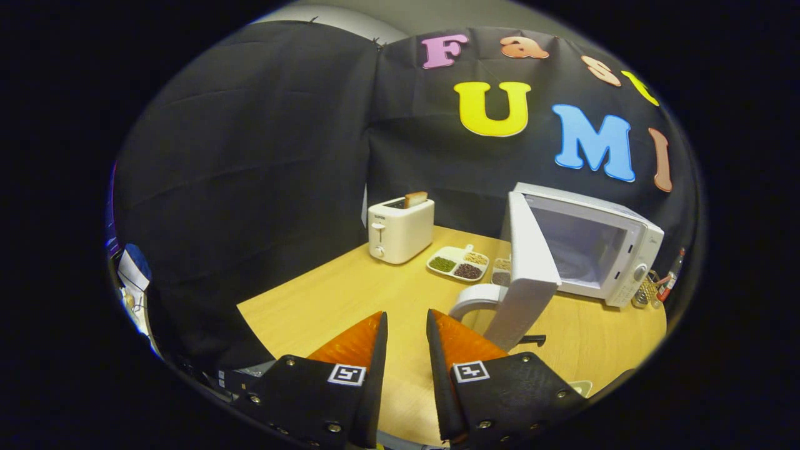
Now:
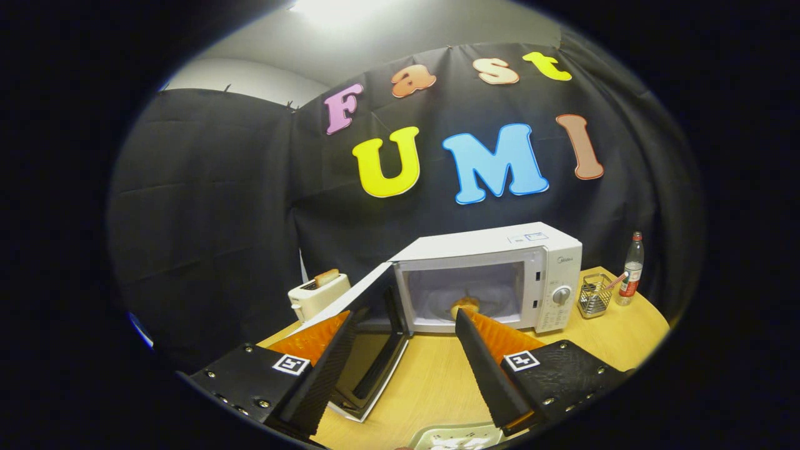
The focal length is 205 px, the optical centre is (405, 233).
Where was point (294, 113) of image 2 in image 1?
[380, 47]
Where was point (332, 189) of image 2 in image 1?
[423, 116]
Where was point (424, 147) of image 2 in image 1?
[532, 104]
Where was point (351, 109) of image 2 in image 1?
[454, 52]
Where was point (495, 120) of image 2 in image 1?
[601, 108]
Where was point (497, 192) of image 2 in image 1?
[593, 167]
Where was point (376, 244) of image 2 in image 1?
[459, 179]
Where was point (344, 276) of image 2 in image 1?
[431, 202]
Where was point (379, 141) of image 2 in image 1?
[486, 85]
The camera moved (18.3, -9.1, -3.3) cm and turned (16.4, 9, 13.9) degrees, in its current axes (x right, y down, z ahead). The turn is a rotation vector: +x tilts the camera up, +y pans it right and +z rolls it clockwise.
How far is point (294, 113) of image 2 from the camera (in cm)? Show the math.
Match in image 1: (380, 47)
Lens distortion: too large to triangulate
Depth ≈ 93.6 cm
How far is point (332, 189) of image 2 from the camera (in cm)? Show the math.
Match in image 1: (423, 116)
Lens distortion: too large to triangulate
Depth ≈ 89.1 cm
